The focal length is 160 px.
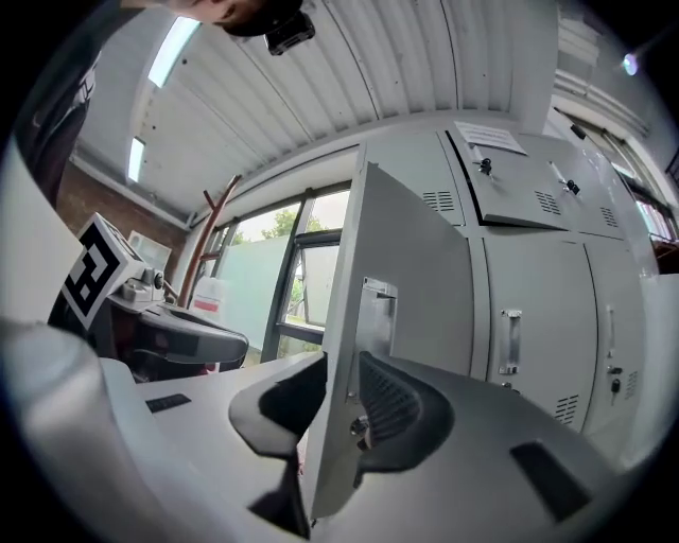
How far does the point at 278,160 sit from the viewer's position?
5.471 ft

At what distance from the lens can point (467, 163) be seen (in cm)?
30.0

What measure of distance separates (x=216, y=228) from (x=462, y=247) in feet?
13.90

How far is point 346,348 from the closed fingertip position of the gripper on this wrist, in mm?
9

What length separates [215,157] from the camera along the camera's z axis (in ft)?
5.32

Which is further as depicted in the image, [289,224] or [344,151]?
[289,224]

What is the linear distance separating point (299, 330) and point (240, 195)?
2.26 meters

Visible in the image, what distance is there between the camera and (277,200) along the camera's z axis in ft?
6.83

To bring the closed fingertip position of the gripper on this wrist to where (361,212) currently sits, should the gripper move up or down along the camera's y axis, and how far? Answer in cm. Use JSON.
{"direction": "up", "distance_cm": 10.3}

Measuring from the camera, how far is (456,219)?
29.8 cm

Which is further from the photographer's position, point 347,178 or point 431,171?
point 347,178

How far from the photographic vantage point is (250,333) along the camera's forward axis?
1541 mm

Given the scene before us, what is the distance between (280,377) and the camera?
0.06 metres

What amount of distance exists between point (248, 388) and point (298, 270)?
1.56 meters

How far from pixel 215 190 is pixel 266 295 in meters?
2.46

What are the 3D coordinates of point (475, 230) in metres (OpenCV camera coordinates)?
(0.275, -0.090, 0.274)

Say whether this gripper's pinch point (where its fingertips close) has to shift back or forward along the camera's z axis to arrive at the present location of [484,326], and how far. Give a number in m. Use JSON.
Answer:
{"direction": "forward", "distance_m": 0.111}

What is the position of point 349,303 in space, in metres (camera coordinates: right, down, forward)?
(0.004, 0.022, 0.114)

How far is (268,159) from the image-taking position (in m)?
1.74

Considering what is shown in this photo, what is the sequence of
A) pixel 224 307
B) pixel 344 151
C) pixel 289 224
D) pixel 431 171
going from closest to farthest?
pixel 431 171, pixel 224 307, pixel 344 151, pixel 289 224

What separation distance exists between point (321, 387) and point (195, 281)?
13.033 feet

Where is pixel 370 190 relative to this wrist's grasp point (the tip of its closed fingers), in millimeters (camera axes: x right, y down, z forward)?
(31, -127, 25)

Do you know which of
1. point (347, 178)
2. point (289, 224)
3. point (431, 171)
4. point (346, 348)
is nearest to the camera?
point (346, 348)

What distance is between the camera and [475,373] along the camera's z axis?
0.652ft

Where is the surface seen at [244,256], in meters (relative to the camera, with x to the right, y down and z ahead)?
(-1.401, -0.250, 2.054)

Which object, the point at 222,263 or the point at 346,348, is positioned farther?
the point at 222,263

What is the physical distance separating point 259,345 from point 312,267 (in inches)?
37.88
